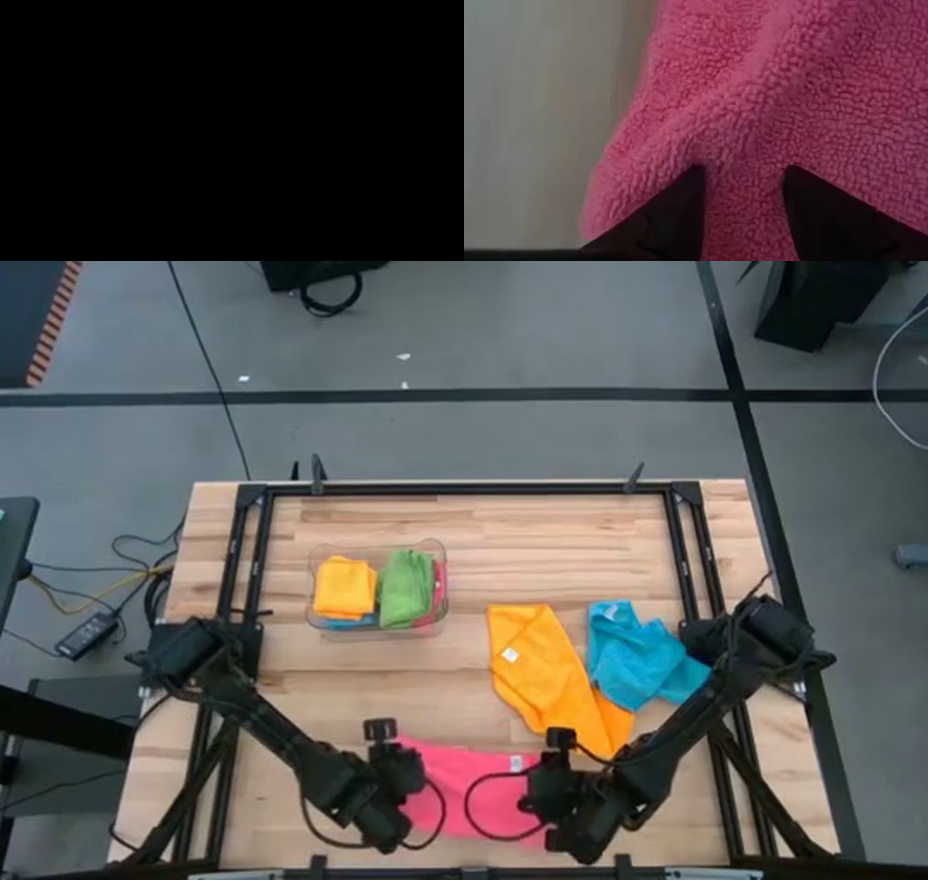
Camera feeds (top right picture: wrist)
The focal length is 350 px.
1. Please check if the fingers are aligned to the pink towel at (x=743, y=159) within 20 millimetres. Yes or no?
Yes.
